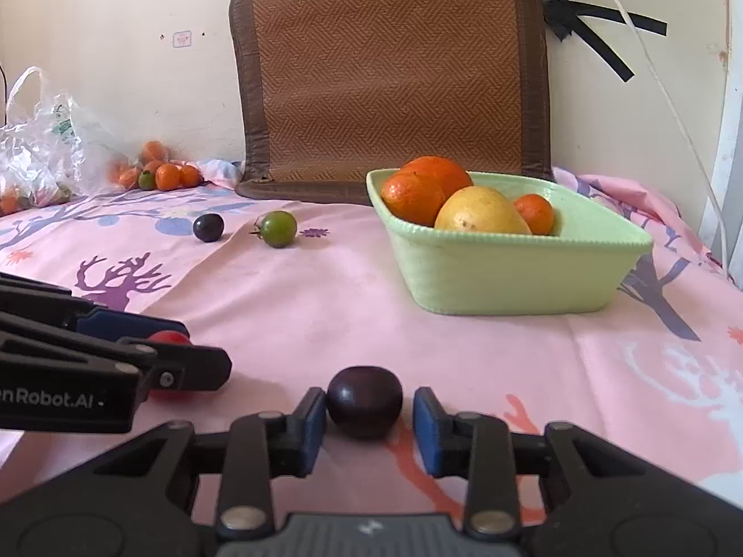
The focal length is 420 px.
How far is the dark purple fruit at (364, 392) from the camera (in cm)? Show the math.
Physical span ≈ 2.7 cm
Edge pixels: (364, 366), (364, 440)
Span in the image = 440 − 366 = 74 px
Distance = focal length × physical span ÷ span in the image = 420 × 2.7 ÷ 74 = 15.3 cm
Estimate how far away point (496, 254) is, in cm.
20.3
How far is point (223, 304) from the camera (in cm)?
23.5
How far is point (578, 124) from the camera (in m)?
0.440
